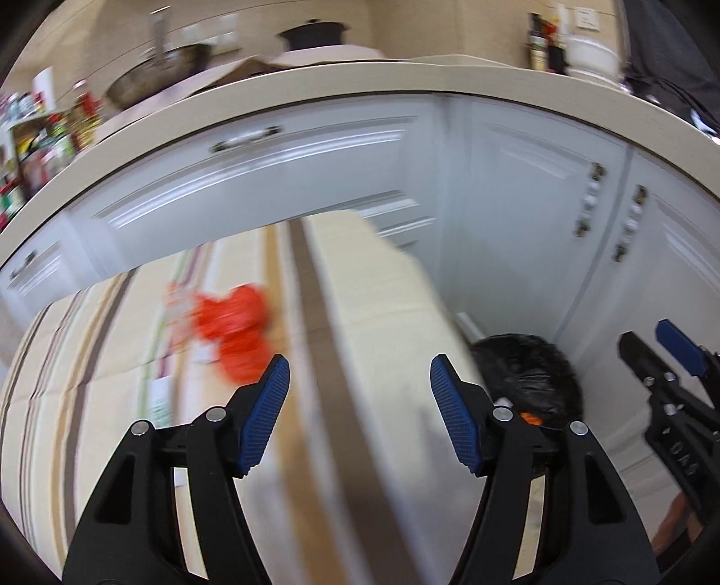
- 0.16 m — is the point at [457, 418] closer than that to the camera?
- Yes
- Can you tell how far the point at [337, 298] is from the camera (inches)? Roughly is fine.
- Roughly 10 in
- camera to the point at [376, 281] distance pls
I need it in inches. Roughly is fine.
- Roughly 10 in
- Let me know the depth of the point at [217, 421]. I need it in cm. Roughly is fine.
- Roughly 7 cm
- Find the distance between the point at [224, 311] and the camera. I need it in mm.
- Roughly 182 mm
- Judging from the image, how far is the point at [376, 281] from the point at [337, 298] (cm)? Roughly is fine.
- Roughly 4 cm
